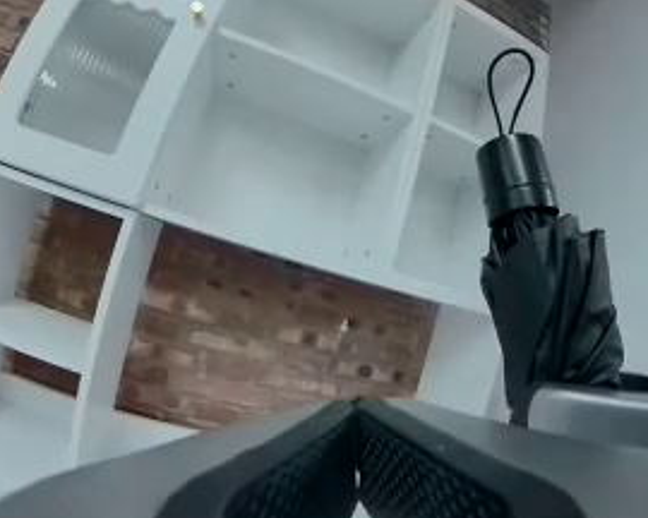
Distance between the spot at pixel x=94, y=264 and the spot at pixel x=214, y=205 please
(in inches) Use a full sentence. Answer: Measured in 3D, the distance from the spot at pixel x=94, y=264 to the spot at pixel x=214, y=205 is 12.8 inches.
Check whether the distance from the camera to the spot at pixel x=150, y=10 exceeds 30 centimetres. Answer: yes
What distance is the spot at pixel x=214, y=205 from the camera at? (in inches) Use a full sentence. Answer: From the lens, the spot at pixel x=214, y=205 is about 30.2 inches away.
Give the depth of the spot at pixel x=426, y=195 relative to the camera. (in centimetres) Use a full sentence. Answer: The camera is separated from the spot at pixel x=426, y=195 by 91.1 centimetres.
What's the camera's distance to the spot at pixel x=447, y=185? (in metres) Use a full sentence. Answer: Looking through the camera, the spot at pixel x=447, y=185 is about 0.926 metres away.
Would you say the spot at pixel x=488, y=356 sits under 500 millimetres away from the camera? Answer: no
